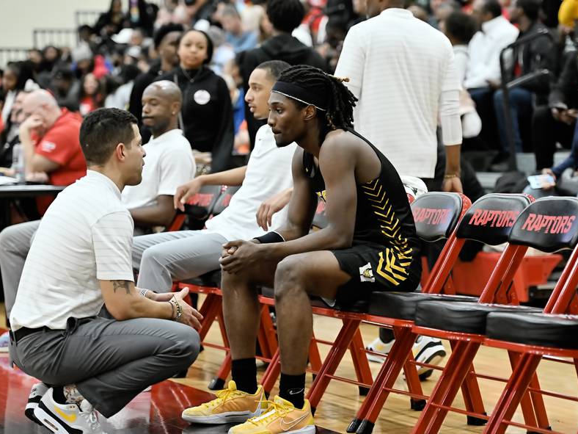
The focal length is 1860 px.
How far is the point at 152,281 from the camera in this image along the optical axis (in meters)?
8.46

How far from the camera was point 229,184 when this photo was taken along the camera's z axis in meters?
9.78

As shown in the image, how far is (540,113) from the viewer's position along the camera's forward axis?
1303 centimetres

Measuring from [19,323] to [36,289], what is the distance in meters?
0.15

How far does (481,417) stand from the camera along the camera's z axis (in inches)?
249

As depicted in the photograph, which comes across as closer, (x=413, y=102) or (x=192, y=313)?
(x=192, y=313)

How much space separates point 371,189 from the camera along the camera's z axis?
684 cm

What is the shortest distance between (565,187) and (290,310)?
5.08 meters

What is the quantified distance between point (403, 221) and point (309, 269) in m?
0.64

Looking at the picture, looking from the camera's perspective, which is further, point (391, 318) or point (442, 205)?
point (442, 205)

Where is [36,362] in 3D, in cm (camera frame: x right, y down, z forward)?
(-88, 50, 644)

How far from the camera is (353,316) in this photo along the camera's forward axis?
683 centimetres

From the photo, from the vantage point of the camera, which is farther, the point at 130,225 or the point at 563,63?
the point at 563,63

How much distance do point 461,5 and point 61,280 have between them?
13617 millimetres

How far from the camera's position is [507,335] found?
217 inches

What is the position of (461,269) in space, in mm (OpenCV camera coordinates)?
(1115, 338, 12039)

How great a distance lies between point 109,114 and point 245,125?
35.4 ft

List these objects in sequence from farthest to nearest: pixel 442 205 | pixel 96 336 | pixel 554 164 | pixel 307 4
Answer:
1. pixel 307 4
2. pixel 554 164
3. pixel 442 205
4. pixel 96 336

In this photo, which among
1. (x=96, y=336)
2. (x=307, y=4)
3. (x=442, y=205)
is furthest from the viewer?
(x=307, y=4)

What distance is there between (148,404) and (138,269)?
139 cm

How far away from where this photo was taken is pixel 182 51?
39.2 ft

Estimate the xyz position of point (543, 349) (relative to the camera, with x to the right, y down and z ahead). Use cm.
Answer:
(73, 38, 534)

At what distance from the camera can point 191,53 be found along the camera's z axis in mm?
11922
